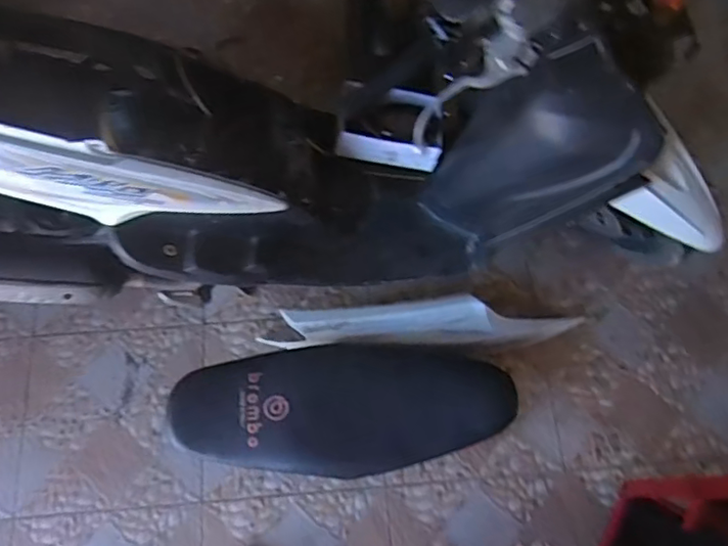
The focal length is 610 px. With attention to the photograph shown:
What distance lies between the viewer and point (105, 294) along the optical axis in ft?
4.022

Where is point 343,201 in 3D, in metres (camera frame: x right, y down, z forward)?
(-0.044, -0.150, 1.296)

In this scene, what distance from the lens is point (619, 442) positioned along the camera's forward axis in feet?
4.728

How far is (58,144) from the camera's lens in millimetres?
857

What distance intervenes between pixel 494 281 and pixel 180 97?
2.936ft

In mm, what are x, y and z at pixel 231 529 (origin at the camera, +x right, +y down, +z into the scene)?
(-289, 560, 1340)

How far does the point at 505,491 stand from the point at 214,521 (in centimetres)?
65.3

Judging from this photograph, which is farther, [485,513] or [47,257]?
[485,513]

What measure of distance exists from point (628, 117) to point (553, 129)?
0.387ft

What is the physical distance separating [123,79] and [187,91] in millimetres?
186

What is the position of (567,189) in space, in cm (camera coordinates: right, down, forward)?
(35.2, -14.4, 106.0)

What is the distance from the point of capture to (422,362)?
128.5 cm

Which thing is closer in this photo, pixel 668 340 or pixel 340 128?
pixel 340 128

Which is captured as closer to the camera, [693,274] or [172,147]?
[172,147]

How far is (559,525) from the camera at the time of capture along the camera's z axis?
137.0 centimetres

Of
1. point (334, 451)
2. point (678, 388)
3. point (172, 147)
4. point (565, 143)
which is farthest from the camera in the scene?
point (678, 388)

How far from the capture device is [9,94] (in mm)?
993

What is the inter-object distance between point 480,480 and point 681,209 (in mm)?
724

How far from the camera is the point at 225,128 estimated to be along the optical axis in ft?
3.495

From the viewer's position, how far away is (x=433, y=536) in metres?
1.340

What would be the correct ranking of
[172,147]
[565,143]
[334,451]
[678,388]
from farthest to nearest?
[678,388] > [334,451] > [172,147] > [565,143]

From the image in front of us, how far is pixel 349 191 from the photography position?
130.3cm

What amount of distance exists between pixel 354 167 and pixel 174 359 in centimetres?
63.4
